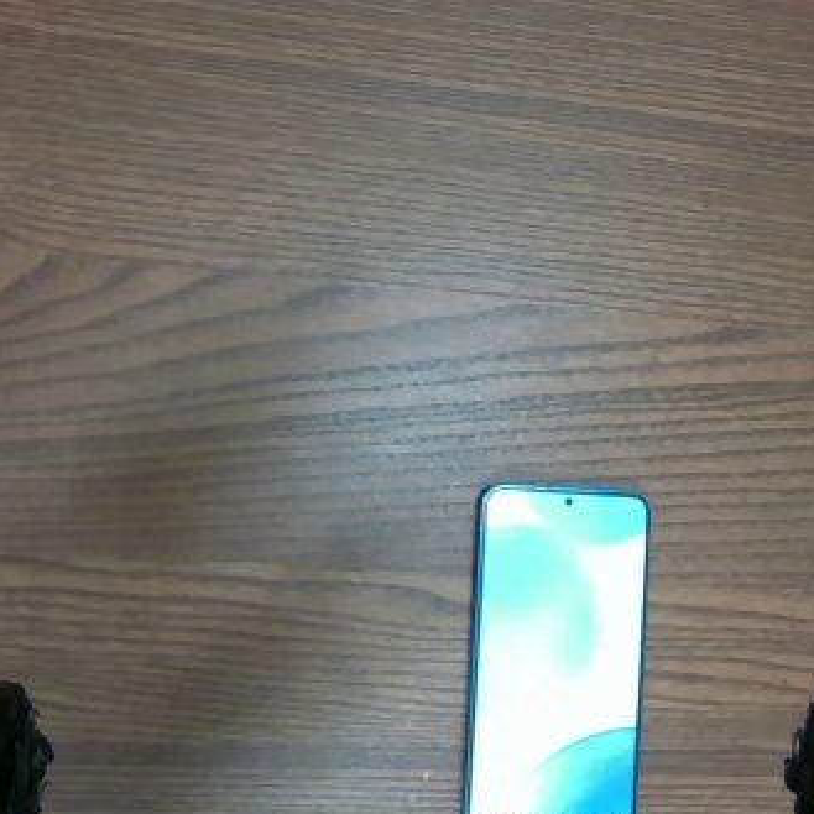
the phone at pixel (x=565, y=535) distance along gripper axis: 0.222 m.
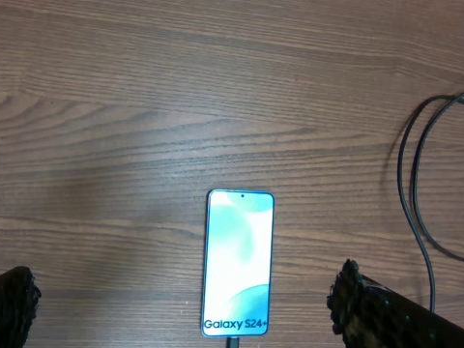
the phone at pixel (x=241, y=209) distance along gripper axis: 0.221 m.
